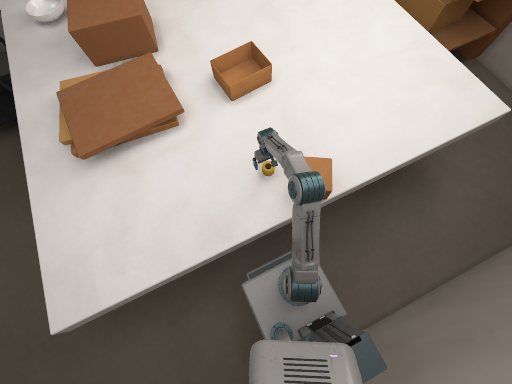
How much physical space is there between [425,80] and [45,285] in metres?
2.394

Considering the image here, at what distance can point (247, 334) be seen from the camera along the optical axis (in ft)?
5.678

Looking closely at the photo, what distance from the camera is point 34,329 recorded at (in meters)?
1.795

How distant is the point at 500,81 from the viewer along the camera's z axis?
94.68 inches

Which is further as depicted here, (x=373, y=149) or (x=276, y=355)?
(x=373, y=149)

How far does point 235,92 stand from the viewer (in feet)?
4.908

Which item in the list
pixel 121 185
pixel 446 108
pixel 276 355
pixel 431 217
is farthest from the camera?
pixel 431 217

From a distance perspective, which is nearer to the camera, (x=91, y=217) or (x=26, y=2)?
(x=91, y=217)

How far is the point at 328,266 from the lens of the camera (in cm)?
186.8

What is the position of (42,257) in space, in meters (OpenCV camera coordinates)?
(-1.075, 0.330, 1.253)

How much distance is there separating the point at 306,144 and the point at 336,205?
0.809m

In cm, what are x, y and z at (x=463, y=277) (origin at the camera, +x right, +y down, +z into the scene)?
(144.1, 59.4, 172.8)

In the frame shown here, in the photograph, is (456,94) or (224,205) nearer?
(224,205)

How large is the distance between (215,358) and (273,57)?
2.067 metres

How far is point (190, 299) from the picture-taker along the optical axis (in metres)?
1.825

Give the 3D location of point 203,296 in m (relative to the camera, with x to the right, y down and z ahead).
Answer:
(-0.386, 0.768, 1.829)

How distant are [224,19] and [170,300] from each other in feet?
6.871

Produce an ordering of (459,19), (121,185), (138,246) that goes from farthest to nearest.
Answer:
(459,19) → (121,185) → (138,246)

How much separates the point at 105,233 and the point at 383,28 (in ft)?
7.150

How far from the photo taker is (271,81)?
1.595 metres

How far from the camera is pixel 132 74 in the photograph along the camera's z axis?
1.476 m

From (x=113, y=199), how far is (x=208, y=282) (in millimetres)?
917

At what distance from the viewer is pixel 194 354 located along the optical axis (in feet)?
5.580
